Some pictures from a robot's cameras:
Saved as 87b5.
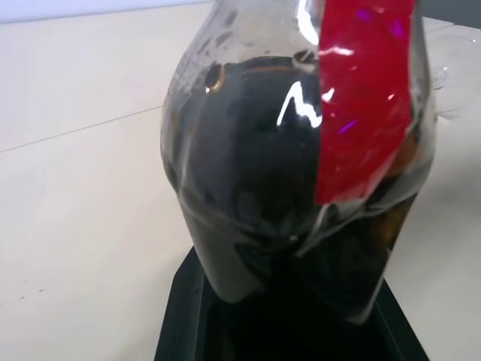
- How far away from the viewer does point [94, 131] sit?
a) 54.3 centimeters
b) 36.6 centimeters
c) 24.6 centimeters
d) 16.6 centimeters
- c
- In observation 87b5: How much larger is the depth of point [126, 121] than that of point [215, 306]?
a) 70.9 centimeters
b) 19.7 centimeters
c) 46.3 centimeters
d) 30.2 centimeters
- b
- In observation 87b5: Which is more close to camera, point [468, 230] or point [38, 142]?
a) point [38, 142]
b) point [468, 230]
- b
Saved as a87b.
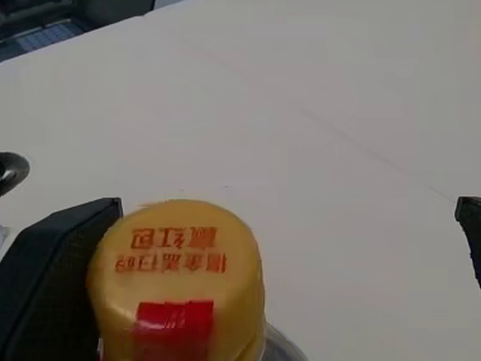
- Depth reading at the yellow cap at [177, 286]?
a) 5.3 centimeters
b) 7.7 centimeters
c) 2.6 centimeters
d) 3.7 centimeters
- b
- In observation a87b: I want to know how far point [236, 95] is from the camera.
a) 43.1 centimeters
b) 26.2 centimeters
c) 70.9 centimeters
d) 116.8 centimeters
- a
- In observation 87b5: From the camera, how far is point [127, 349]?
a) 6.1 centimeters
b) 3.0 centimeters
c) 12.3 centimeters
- c
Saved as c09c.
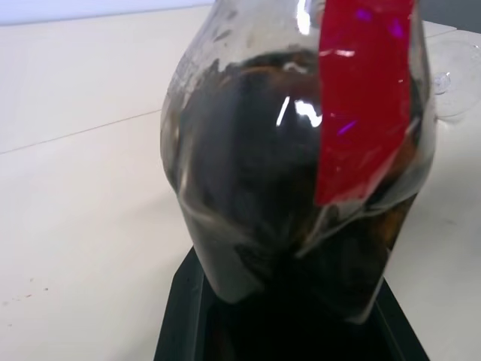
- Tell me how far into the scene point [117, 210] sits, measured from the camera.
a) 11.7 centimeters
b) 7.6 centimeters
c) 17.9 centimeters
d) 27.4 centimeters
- c
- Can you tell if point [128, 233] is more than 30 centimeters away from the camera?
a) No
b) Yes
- a
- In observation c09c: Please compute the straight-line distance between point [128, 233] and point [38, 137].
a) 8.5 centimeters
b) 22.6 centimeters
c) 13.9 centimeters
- c
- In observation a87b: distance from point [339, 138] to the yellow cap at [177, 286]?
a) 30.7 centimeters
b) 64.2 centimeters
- a
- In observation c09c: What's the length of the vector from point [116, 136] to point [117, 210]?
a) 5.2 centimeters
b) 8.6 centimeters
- b
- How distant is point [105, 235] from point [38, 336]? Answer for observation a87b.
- 2.2 centimeters
